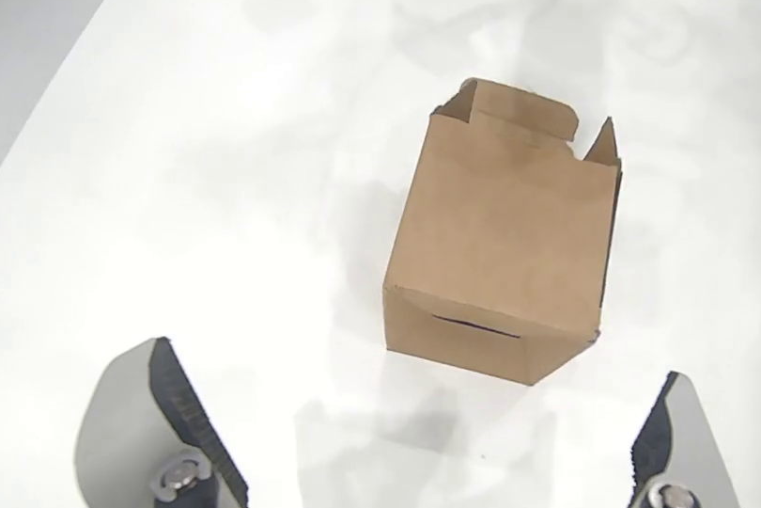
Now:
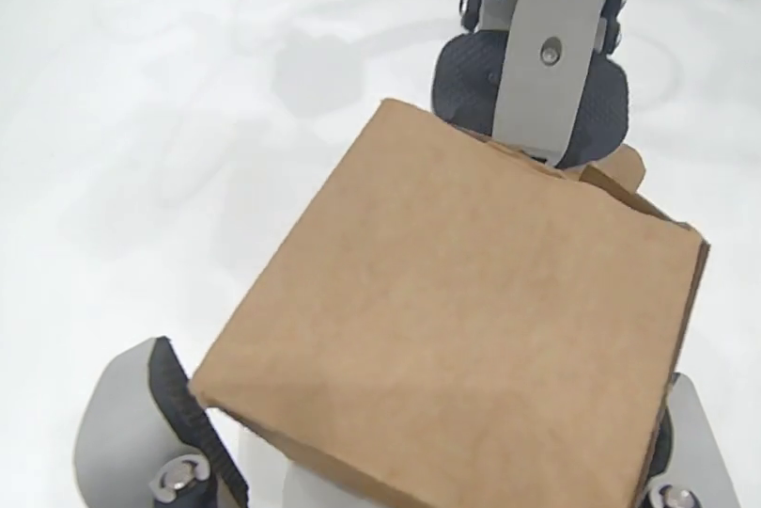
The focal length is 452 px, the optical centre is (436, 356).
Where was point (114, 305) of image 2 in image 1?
[281, 233]
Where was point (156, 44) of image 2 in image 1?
[294, 35]
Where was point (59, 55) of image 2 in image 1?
[219, 37]
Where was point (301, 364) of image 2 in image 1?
[460, 267]
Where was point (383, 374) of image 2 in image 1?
[500, 276]
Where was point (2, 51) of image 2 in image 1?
[170, 26]
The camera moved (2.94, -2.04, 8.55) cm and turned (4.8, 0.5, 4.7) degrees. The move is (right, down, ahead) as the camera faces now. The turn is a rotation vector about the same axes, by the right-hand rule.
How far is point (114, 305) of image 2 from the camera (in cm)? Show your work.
Match in image 1: (281, 233)
Lens distortion: too large to triangulate
Depth by eye: about 16.5 cm
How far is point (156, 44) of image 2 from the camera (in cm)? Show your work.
Match in image 1: (294, 35)
Lens distortion: too large to triangulate
Depth by eye: about 21.4 cm
